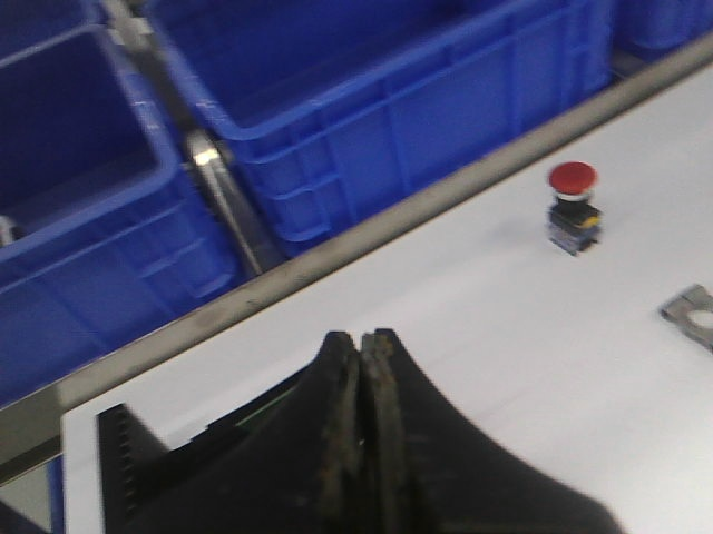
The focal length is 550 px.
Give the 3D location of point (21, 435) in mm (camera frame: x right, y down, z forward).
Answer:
(-305, 174, 503)

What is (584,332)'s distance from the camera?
1.429ft

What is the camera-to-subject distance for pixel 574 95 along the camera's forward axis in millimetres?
592

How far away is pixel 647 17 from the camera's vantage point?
0.600 m

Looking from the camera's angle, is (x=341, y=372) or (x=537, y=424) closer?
(x=341, y=372)

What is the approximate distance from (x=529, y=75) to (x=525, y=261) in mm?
185

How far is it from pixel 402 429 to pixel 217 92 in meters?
0.692

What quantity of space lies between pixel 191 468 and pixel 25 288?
0.186 metres

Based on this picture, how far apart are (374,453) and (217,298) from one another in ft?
1.433

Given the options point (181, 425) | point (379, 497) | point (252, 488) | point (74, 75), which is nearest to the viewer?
point (252, 488)

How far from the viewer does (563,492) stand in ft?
0.198

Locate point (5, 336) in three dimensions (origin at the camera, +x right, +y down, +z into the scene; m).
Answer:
(-0.281, 0.074, 0.443)

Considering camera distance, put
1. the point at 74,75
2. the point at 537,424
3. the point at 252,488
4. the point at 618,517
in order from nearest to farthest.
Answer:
the point at 252,488
the point at 618,517
the point at 537,424
the point at 74,75

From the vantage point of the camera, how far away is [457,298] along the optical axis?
0.492 metres

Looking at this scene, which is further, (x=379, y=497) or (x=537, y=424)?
(x=537, y=424)

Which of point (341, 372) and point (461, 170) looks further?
point (461, 170)

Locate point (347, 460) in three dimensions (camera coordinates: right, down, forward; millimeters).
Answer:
(-1, 29, 73)

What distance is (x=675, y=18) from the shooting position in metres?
0.593

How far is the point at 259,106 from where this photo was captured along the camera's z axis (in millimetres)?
716

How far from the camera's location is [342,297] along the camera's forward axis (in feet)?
1.734

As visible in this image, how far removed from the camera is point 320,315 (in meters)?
0.519

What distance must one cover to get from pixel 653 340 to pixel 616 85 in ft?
1.060

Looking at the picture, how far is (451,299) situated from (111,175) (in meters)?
0.451
